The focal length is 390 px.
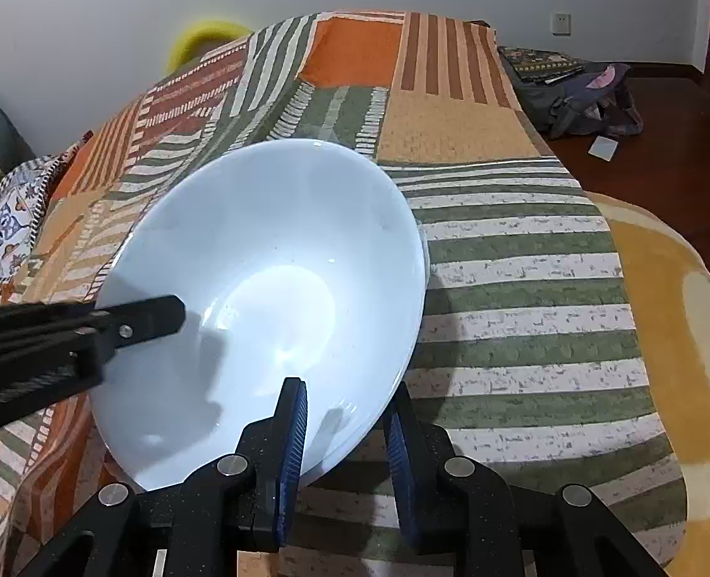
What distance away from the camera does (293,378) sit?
11.7cm

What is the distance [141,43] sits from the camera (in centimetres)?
100.0

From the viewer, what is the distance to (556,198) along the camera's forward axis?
0.18 meters

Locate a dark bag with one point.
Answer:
[580, 93]

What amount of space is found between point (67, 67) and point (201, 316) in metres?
1.50

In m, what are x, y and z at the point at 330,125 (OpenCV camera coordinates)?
(-0.020, -0.134, 0.301)

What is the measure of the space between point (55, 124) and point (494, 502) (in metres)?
1.76

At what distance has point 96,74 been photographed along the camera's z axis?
1.03 metres

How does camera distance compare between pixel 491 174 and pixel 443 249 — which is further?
pixel 491 174

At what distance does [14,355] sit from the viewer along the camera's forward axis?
3.07 inches

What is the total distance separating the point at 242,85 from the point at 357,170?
1.173 feet

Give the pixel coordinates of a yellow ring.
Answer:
[199, 40]

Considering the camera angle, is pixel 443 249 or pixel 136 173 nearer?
pixel 443 249

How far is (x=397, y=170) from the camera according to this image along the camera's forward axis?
252 mm

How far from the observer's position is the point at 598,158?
1.00m

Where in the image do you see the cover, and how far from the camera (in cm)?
[508, 290], 15.5 cm

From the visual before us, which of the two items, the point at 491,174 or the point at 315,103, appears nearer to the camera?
the point at 491,174

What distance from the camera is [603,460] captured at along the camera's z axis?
0.10 meters

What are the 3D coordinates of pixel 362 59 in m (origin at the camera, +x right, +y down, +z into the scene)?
(0.011, -0.258, 0.387)

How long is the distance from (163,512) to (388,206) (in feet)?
0.39
